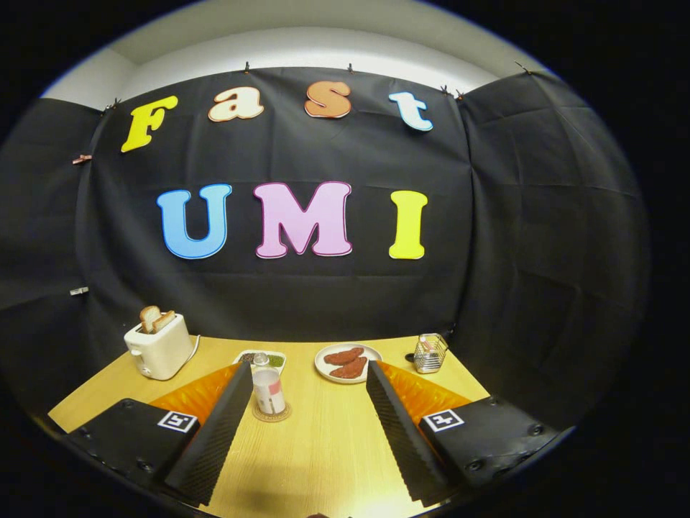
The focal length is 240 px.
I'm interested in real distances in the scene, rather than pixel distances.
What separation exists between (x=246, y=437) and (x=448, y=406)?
477 millimetres

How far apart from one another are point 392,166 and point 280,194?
1.468 ft

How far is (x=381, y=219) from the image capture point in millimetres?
871

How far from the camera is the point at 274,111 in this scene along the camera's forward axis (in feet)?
2.394

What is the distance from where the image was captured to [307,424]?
0.379 meters

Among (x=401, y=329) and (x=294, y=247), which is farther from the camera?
(x=401, y=329)

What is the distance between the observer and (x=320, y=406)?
441 mm

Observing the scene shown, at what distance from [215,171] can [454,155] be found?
1011 millimetres

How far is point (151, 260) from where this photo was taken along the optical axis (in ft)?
2.336

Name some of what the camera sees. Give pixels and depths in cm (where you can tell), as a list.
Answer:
- tray (260,357)
- coaster (271,418): 38.0 cm

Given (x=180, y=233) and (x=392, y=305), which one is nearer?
(x=180, y=233)

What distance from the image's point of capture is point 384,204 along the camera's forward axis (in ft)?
2.843

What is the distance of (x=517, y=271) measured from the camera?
2.517ft

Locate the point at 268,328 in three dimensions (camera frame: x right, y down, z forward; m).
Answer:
(-0.293, 0.311, 0.846)

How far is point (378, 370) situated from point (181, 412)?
11.1 cm

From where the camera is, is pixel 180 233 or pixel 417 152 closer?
pixel 180 233

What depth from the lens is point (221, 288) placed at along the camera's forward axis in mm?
790

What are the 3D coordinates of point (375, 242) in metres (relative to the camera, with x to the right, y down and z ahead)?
(0.116, -0.070, 0.879)
